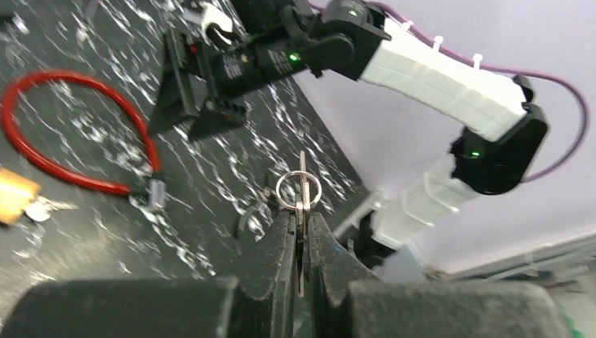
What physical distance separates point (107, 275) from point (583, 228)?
87.2cm

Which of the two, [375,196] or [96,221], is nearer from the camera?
[96,221]

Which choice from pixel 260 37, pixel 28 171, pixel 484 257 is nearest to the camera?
pixel 260 37

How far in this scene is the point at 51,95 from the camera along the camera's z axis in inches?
19.55

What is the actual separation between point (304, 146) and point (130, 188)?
16.40 inches

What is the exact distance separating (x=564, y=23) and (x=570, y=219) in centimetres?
39.1

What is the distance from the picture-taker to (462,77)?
376mm

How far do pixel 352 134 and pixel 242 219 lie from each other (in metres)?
0.423

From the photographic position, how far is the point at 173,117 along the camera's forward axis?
404 millimetres

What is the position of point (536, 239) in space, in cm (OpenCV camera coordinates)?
(53.7, 15.9, 76.0)

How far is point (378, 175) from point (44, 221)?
2.363ft

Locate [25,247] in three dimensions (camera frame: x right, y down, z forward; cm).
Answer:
(-31.1, 9.0, 40.0)

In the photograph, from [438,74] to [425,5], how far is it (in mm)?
431

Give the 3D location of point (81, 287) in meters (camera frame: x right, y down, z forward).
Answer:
(-0.021, 0.011, 0.034)

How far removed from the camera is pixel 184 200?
0.556 metres

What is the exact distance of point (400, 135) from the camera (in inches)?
33.14

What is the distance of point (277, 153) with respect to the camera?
74.6cm

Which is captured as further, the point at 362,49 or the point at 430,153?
the point at 430,153

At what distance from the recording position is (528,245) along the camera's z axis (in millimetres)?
774

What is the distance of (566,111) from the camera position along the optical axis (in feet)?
2.107

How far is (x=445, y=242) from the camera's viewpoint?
2.909 ft

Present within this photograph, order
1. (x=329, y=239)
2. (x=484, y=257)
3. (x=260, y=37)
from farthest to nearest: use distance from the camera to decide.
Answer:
1. (x=484, y=257)
2. (x=260, y=37)
3. (x=329, y=239)
